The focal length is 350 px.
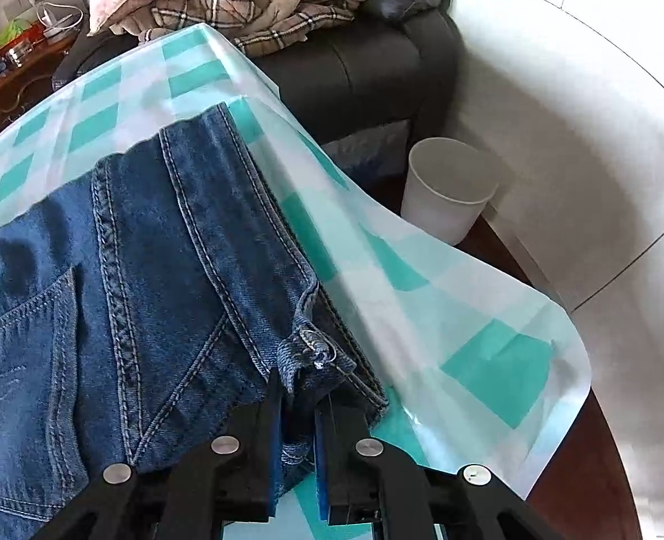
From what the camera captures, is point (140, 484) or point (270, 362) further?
point (270, 362)

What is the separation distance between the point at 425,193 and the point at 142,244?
731 millimetres

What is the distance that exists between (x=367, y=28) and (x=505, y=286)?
661 millimetres

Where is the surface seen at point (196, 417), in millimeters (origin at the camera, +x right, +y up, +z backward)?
(-51, -56, -115)

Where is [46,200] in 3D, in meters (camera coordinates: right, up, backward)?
(-0.171, 0.046, -0.153)

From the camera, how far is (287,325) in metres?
0.129

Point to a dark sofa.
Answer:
[369,62]

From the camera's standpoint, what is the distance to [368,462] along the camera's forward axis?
71 millimetres

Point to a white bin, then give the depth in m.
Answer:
(448, 185), 0.857 m

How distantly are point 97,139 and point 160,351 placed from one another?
235 millimetres

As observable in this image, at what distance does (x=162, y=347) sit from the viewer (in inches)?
4.91

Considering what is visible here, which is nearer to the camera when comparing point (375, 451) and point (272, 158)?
point (375, 451)

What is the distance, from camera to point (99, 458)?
10.4cm

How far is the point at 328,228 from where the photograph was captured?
179mm

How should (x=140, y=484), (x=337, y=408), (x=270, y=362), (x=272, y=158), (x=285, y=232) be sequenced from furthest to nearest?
(x=272, y=158) → (x=285, y=232) → (x=270, y=362) → (x=337, y=408) → (x=140, y=484)

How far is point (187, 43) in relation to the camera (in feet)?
1.043

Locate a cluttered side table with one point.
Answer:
(10, 62)

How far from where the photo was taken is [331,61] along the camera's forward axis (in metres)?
0.586

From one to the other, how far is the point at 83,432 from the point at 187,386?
58 mm

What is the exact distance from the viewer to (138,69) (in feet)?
0.991
